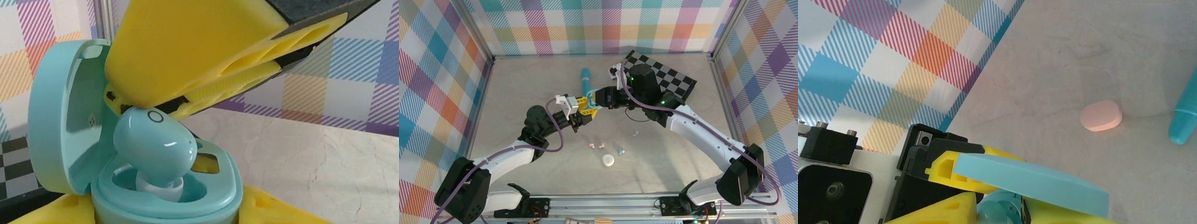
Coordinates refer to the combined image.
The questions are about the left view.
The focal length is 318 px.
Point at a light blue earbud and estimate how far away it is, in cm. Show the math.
Pixel: (154, 143)
Edges: (113, 137), (191, 166)
Apparent span = sqrt((191 - 113)^2 + (166 - 137)^2) = 83 px
Real span ≈ 2.0 cm
Depth = focal length * real span / apparent span = 318 * 2.0 / 83 = 7.7 cm
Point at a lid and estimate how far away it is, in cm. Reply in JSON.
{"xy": [57, 125], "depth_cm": 7.0}
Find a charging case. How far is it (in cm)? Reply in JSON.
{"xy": [168, 213], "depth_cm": 6.8}
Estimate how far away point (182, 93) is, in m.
0.075
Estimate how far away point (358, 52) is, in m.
0.631
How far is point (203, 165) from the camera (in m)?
0.091
